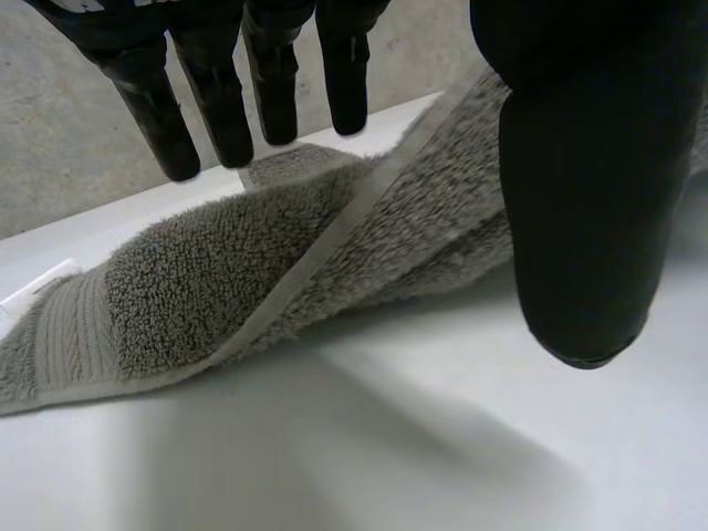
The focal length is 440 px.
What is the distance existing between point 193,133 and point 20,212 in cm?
24.0

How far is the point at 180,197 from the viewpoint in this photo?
537 millimetres

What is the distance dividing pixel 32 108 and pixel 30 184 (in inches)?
3.54

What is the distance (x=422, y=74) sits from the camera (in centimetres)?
84.9

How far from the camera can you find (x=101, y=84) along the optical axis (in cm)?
54.9

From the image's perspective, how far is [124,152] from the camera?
0.584m

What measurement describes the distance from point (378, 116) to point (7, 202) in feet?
1.804

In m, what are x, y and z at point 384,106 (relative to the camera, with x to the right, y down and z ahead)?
(0.055, -0.305, 0.812)

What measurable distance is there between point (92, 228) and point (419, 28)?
2.202ft

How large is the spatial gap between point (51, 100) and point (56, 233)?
0.170 metres

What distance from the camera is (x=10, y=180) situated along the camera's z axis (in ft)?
1.708

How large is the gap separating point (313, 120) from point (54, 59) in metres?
0.364

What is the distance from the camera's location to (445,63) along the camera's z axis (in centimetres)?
87.5

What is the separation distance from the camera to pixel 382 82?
0.800 meters

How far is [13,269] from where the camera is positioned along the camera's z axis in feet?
1.318

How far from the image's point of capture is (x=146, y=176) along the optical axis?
60.7 centimetres

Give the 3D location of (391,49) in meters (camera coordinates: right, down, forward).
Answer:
(0.066, -0.403, 0.792)

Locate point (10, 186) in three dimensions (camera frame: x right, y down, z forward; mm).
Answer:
(-418, -100, 522)
